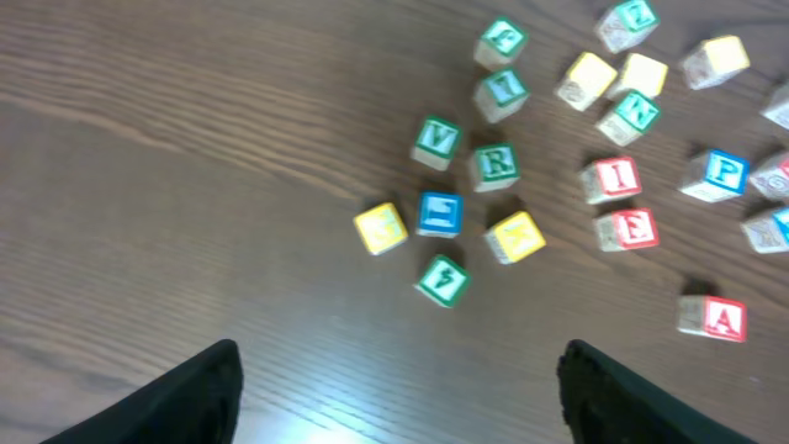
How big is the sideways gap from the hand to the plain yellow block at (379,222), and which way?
1.4 cm to the left

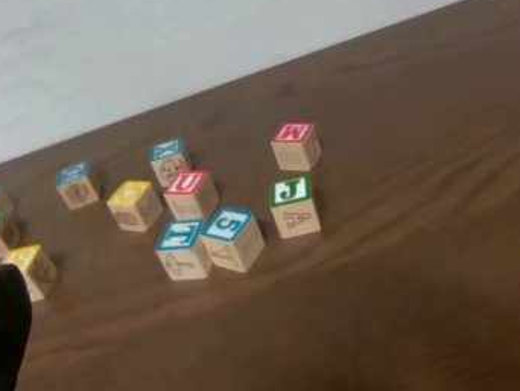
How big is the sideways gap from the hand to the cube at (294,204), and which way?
1.5 cm to the right

